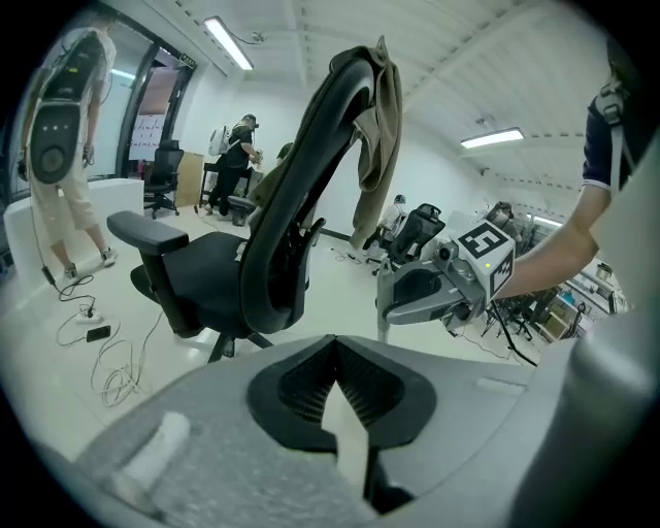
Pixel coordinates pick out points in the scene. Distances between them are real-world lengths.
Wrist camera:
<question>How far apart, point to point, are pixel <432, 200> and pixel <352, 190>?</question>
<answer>Approximately 1.78 metres</answer>
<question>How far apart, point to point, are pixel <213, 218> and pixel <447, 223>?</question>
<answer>Approximately 4.63 metres</answer>
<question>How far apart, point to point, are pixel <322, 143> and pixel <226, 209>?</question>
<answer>Approximately 2.64 metres</answer>
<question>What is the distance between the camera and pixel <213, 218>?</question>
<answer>Approximately 2.06 metres</answer>
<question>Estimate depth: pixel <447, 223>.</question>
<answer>Approximately 3.07 metres</answer>
